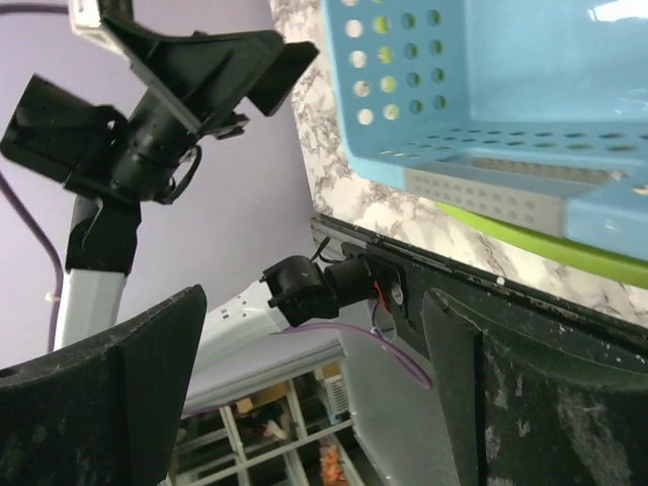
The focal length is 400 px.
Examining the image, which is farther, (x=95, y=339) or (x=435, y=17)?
(x=435, y=17)

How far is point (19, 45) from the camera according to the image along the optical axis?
2.069 ft

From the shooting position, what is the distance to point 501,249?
1.014 feet

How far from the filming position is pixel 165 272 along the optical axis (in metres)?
0.768

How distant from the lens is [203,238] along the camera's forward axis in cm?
77.7

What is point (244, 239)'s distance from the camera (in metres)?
0.803

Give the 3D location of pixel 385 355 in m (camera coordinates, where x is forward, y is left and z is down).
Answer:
(0.642, -0.094, 0.178)

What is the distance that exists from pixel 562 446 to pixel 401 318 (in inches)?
18.51

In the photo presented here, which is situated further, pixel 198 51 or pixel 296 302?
pixel 296 302

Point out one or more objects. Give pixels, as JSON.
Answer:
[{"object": "basket", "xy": [486, 92]}, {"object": "green tray", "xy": [527, 239]}]

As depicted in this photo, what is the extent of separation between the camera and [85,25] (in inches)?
11.63

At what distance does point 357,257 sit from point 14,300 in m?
0.598

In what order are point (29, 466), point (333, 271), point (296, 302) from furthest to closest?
point (333, 271) → point (296, 302) → point (29, 466)

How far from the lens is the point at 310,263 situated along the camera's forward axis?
1.810 ft

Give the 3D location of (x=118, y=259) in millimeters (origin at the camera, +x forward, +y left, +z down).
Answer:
(380, 201, 13)

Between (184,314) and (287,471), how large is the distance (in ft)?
12.318

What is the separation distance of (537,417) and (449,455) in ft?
1.722

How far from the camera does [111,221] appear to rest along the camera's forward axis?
0.356m
